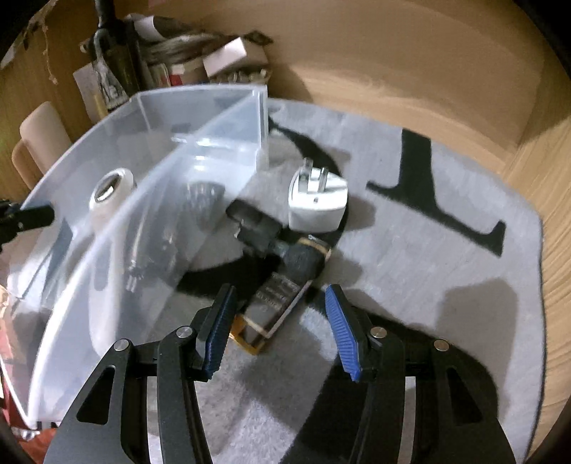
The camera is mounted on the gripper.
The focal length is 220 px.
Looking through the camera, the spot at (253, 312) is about 11 cm away.
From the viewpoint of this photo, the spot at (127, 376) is 5 cm away.
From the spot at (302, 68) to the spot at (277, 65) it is 4 cm.
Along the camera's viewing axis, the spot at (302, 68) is 27 cm out.
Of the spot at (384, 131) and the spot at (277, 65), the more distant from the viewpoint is the spot at (277, 65).
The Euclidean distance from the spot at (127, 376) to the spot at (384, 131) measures 31 cm.
